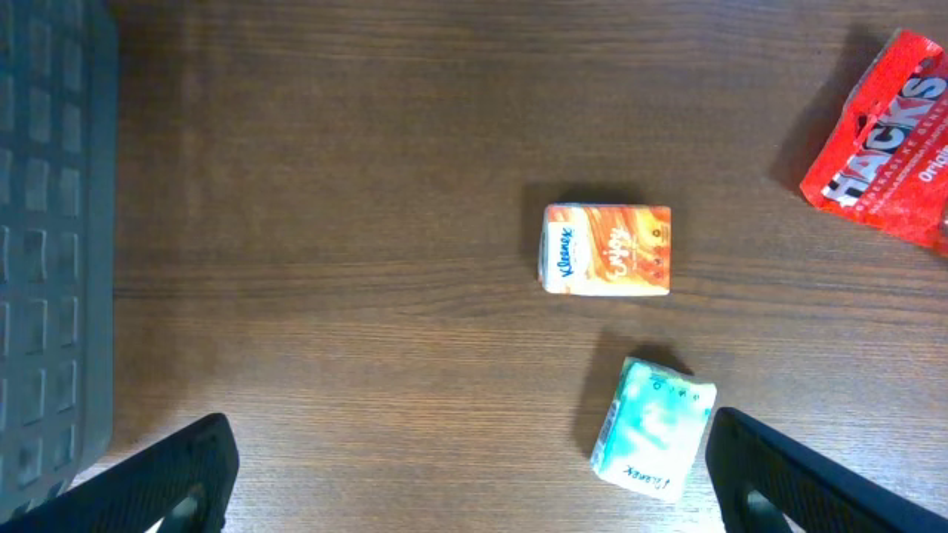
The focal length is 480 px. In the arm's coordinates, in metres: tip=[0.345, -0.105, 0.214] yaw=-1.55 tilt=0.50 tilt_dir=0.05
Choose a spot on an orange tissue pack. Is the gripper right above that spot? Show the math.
Orange tissue pack: pixel (603, 242)
Where the gripper would land: (478, 333)
Error right in the image ≈ 0.075 m
Error up in the image ≈ 0.057 m
Image right, in the arm's axes = (cos(yaw), sin(yaw)) = (cos(-1.55), sin(-1.55)) = (0.021, -1.000)
Image up, in the arm's axes = (-sin(yaw), cos(yaw)) = (1.000, 0.021)
Move = error right × image right + error up × image up = 0.075 × (0.021, -1.000) + 0.057 × (1.000, 0.021) = (0.059, -0.074) m
Goal = tip + move = (0.345, -0.105) + (0.059, -0.074) = (0.404, -0.179) m
Distance to move = √(0.059² + (-0.074)²) = 0.095 m
Lined up (within 0.02 m)? 0.095 ≥ 0.02, so no
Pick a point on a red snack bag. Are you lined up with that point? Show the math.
Red snack bag: pixel (877, 176)
Where the gripper would land: (478, 333)
Error right in the image ≈ 0.243 m
Error up in the image ≈ 0.099 m
Image right, in the arm's axes = (cos(yaw), sin(yaw)) = (cos(-1.55), sin(-1.55)) = (0.021, -1.000)
Image up, in the arm's axes = (-sin(yaw), cos(yaw)) = (1.000, 0.021)
Move = error right × image right + error up × image up = 0.243 × (0.021, -1.000) + 0.099 × (1.000, 0.021) = (0.104, -0.241) m
Goal = tip + move = (0.345, -0.105) + (0.104, -0.241) = (0.449, -0.346) m
Distance to move = √(0.104² + (-0.241)²) = 0.262 m
Lined up (within 0.02 m)? 0.262 ≥ 0.02, so no
